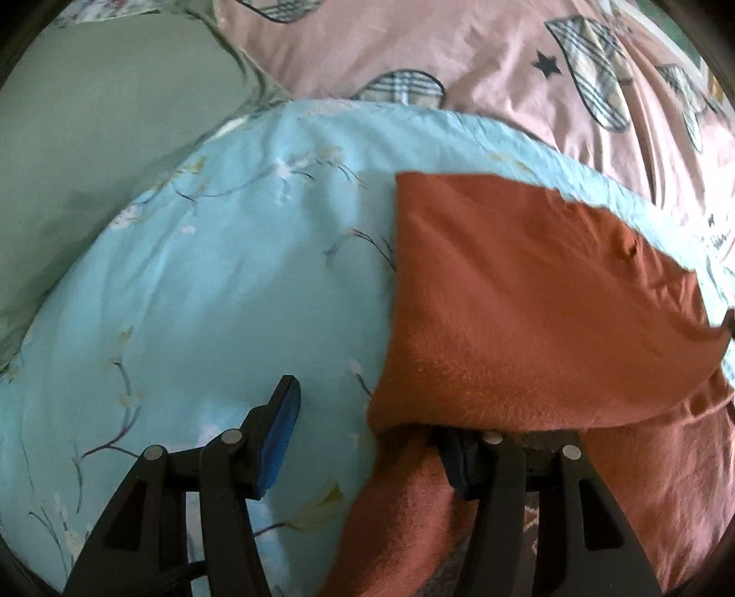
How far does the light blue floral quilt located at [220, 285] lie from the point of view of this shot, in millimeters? 159 millimeters
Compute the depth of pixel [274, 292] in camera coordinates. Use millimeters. 157 millimeters
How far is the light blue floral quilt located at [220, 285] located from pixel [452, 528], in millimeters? 176 millimeters
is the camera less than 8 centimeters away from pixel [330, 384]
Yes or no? no
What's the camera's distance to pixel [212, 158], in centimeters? 25.2 centimeters
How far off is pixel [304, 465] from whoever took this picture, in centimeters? 10.4 centimeters
